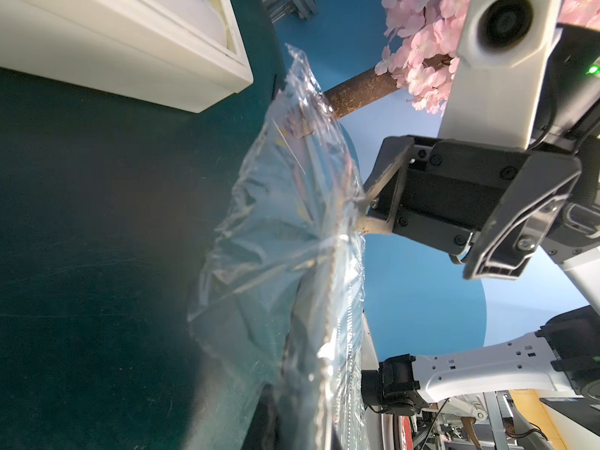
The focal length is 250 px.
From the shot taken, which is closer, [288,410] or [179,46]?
[288,410]

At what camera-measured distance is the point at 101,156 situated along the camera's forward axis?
172mm

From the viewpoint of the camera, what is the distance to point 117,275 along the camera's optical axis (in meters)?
0.17

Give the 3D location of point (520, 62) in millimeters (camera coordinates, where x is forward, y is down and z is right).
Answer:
(130, -74, 107)

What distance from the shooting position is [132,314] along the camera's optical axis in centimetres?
16.9

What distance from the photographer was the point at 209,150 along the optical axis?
27.7 cm

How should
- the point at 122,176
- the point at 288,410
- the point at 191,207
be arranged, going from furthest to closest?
the point at 191,207 → the point at 122,176 → the point at 288,410

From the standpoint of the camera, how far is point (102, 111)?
0.18 m

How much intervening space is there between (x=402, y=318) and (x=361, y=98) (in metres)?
0.57

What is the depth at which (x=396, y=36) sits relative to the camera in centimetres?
44.7

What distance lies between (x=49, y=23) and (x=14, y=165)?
7.1 cm

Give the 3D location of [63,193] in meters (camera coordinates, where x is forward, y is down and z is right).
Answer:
(0.148, -0.018, -0.144)

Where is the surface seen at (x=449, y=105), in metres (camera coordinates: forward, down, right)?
(0.163, -0.068, 0.092)

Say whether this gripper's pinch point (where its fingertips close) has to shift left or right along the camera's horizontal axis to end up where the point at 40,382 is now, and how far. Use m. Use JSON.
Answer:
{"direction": "left", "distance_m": 0.131}

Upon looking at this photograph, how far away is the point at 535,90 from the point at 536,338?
40.8cm

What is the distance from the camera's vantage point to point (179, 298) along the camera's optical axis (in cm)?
20.4

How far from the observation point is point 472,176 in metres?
0.16

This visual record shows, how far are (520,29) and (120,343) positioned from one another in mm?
274

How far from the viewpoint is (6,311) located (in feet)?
0.38

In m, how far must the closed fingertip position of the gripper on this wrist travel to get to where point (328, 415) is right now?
0.03

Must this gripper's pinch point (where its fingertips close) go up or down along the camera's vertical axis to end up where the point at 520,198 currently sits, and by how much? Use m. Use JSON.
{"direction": "up", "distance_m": 0.068}

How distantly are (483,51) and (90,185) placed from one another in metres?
0.24

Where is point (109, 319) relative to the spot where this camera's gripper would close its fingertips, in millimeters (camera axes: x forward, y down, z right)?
(63, 2, -120)

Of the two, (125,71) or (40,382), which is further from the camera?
(125,71)

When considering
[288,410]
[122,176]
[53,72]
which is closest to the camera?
[288,410]

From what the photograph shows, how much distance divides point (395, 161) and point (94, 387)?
0.23m

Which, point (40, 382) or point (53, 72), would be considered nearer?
point (40, 382)
